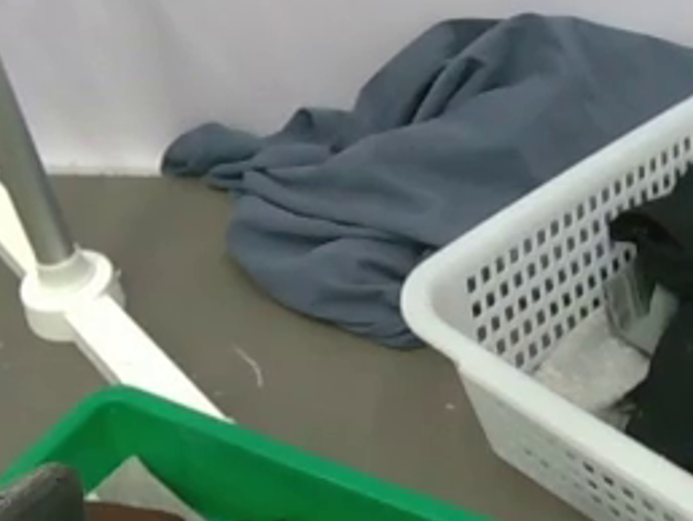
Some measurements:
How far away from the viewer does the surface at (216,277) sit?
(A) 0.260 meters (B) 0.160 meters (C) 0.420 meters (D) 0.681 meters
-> (D)
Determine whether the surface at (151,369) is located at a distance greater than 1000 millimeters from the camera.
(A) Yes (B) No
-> (B)
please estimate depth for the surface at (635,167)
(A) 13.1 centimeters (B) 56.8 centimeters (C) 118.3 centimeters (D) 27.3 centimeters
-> (B)
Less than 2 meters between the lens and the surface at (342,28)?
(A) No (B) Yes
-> (B)
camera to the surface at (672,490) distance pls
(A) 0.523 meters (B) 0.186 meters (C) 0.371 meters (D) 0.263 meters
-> (C)
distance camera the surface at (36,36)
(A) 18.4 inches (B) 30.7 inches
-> (B)
